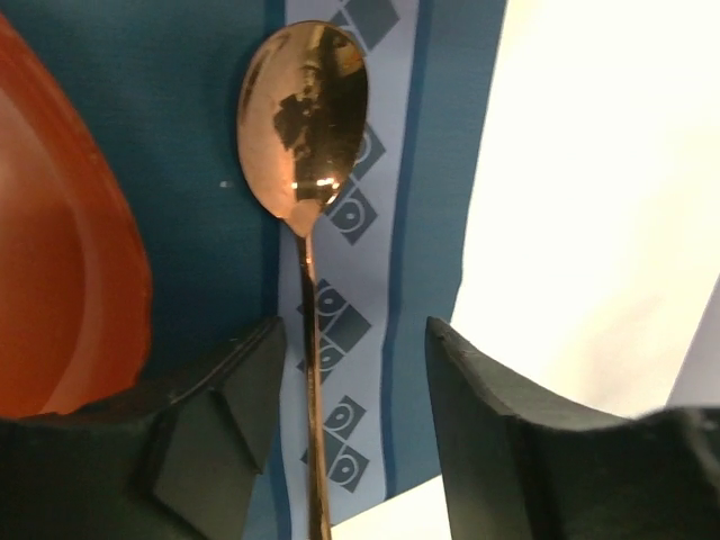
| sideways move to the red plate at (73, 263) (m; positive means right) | -0.07 |
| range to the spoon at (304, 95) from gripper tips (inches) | 3 |
